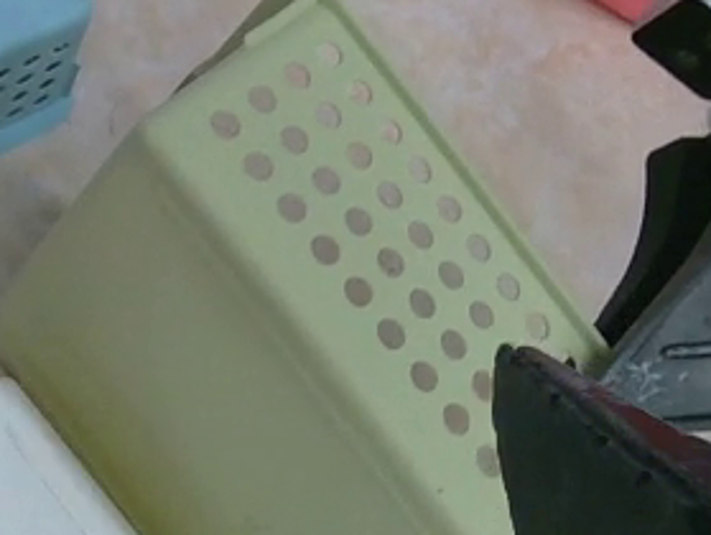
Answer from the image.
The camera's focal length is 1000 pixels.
### In terms of depth, which comes first from the camera: the spot at (x=289, y=228) or the spot at (x=172, y=421)?
The nearer one is the spot at (x=289, y=228).

### Less than 0.5 meters between the lens and the spot at (x=105, y=194)? Answer yes or no.
yes

### Could you work out the distance between the spot at (x=105, y=194) and the spot at (x=289, y=228)?
That's roughly 0.064 meters.

### How much farther away does the spot at (x=595, y=154) sit than the spot at (x=689, y=3)?
Estimated 0.274 meters.

### Report the depth value at the spot at (x=510, y=29).
Estimated at 0.627 meters.

### what depth is the spot at (x=24, y=70) at
I'd say 0.408 meters.

### What is the distance between the spot at (x=24, y=70) and the spot at (x=595, y=154), measured point to point?
Roughly 0.359 meters.

